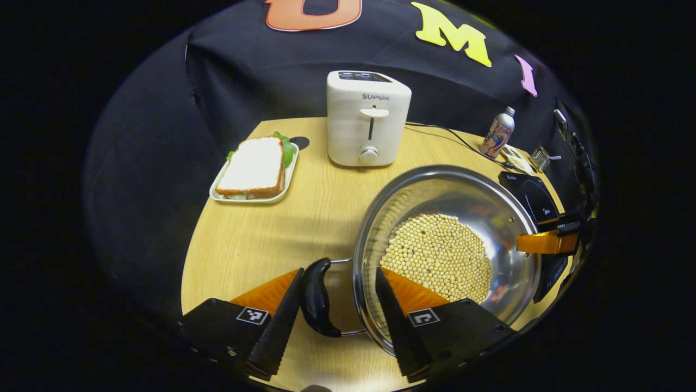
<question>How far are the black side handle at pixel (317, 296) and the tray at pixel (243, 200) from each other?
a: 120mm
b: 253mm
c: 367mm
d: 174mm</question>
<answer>d</answer>
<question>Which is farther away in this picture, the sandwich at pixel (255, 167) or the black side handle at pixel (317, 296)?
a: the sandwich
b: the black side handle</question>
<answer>a</answer>
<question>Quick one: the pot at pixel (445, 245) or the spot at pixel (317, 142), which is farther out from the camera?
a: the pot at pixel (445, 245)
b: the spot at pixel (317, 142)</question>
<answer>b</answer>
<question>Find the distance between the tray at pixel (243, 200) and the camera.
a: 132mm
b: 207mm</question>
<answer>b</answer>
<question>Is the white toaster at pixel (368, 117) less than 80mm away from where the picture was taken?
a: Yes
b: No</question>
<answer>b</answer>
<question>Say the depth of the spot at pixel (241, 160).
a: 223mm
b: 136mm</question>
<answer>a</answer>
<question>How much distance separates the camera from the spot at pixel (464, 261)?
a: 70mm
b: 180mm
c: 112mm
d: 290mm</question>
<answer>b</answer>
